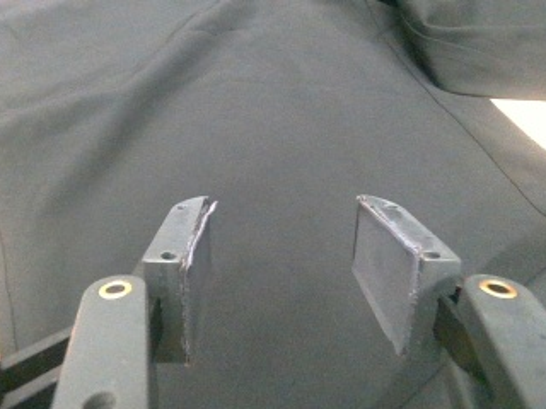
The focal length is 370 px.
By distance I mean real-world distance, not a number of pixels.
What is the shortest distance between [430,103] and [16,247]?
0.777ft

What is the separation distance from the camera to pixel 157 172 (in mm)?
195

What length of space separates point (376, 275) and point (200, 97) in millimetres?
171

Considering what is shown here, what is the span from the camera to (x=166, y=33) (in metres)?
0.262

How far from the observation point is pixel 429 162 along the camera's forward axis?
19.8 cm

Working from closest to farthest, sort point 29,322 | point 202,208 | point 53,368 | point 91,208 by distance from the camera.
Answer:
1. point 53,368
2. point 202,208
3. point 29,322
4. point 91,208

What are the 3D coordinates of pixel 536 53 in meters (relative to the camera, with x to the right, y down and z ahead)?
(0.161, -0.093, 0.239)

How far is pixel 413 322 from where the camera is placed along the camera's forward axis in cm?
7.8

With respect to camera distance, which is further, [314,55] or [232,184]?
[314,55]

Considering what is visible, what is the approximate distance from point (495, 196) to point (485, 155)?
2.6cm

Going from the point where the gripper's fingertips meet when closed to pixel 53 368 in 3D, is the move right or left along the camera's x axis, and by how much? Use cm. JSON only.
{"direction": "left", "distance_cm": 3.9}

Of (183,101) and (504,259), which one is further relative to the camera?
(183,101)

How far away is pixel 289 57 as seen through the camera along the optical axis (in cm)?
24.6

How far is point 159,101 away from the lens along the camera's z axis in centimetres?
22.3

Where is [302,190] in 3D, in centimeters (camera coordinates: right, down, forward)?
(1.5, -0.7, 19.0)

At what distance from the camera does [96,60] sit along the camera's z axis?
0.249 meters

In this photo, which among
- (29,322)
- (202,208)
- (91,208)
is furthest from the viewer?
(91,208)

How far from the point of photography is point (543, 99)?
22.5 centimetres

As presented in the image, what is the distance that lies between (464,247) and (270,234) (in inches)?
3.43

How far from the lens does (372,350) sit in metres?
0.147

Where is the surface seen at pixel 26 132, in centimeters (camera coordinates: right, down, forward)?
(-14.9, -4.4, 21.3)

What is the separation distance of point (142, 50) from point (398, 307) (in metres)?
0.245

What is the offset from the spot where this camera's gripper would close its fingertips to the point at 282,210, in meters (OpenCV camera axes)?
(0.003, -0.005, 0.069)

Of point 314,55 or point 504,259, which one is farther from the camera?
point 314,55

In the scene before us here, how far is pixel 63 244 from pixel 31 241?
0.017m

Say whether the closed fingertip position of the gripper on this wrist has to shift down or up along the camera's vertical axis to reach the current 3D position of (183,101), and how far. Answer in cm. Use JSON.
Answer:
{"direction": "up", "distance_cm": 7.1}

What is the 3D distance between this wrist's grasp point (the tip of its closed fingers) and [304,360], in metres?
0.063
